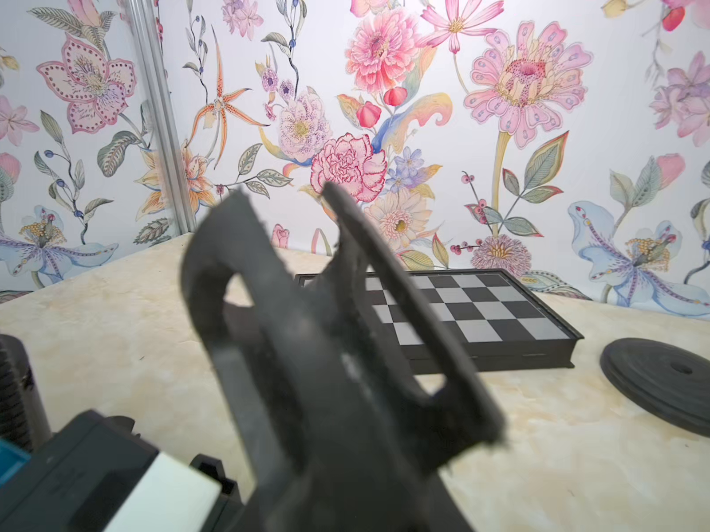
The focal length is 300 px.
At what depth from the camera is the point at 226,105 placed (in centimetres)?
58.8

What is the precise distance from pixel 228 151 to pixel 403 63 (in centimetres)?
38.8

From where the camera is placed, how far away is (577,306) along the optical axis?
0.446 meters

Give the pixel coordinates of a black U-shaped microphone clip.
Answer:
(264, 286)

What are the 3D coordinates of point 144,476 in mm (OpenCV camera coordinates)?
(-58, 54, 83)

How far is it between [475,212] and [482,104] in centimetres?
15.3

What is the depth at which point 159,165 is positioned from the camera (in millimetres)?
656

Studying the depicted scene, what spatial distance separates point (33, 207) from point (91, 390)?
15.26 inches

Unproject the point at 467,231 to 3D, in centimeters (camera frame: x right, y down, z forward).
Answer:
(19.3, -5.7, 51.9)

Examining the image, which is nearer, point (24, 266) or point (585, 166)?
point (585, 166)

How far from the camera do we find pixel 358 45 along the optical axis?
0.473 m

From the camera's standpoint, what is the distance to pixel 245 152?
60.9 centimetres

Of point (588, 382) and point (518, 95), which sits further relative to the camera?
point (518, 95)

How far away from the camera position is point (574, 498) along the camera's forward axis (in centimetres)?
22.7

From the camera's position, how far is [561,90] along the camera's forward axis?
0.412 m

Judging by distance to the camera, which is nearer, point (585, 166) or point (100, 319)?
point (100, 319)

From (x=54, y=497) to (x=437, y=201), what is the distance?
0.517m

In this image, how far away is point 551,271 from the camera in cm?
50.0
